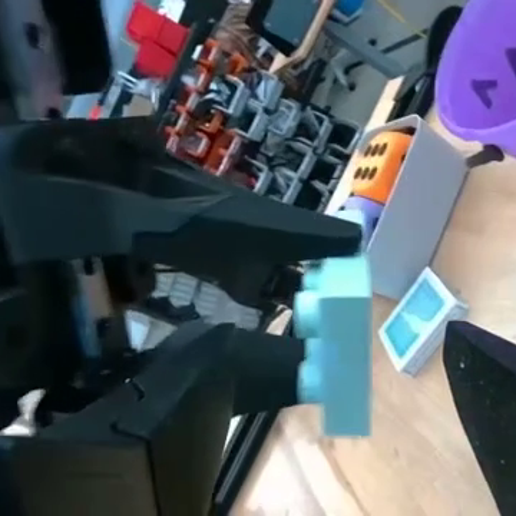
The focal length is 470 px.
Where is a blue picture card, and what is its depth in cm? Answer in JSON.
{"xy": [416, 321], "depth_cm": 45.8}
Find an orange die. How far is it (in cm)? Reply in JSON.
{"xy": [376, 162], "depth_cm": 52.7}
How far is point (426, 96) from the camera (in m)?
0.64
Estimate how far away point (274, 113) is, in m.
2.21
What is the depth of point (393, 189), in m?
0.47
